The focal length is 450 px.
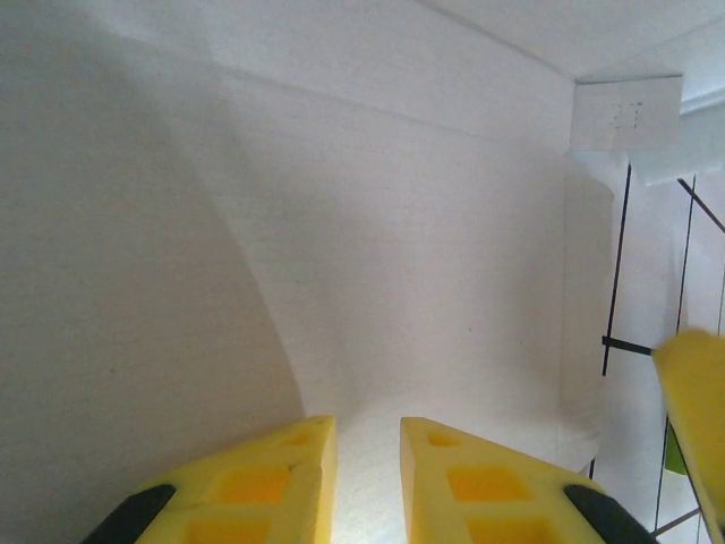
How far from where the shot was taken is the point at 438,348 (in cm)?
12.4

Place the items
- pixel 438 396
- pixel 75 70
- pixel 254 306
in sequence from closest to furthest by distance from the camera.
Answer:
1. pixel 75 70
2. pixel 254 306
3. pixel 438 396

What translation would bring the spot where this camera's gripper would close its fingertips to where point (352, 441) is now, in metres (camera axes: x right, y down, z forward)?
(-0.003, 0.005, 0.012)

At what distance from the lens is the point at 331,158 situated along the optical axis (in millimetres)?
98

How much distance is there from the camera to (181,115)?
7.7 cm

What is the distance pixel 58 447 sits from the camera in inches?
2.67

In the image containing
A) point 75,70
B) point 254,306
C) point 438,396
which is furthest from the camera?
point 438,396

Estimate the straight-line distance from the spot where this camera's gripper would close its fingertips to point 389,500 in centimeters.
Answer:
3.2

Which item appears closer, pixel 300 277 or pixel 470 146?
pixel 300 277

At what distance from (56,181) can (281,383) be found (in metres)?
0.05

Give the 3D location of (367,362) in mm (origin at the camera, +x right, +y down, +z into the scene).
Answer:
(2, 21, 107)

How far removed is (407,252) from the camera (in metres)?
0.11

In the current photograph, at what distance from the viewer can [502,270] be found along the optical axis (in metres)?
0.14

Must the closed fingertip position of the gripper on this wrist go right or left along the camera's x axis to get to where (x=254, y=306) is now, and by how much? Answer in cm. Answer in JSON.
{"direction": "left", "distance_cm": 2.2}

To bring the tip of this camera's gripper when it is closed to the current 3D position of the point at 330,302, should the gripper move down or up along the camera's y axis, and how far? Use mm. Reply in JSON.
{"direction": "up", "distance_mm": 28}

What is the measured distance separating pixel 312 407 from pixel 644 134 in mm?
148

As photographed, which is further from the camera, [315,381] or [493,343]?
[493,343]

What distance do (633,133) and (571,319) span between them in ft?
0.23

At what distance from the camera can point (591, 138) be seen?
0.546 ft

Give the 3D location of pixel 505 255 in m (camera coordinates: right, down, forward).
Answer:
(0.046, -0.006, 0.143)

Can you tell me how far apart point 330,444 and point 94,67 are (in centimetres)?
7.3

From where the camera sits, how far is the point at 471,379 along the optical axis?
5.28 inches

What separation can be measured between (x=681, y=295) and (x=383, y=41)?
0.832ft

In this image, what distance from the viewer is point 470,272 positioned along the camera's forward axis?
0.431ft

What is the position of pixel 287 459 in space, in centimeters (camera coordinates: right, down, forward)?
(-1.2, 3.0, 7.2)

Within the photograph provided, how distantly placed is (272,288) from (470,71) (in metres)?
0.09

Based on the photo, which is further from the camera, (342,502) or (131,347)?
(342,502)
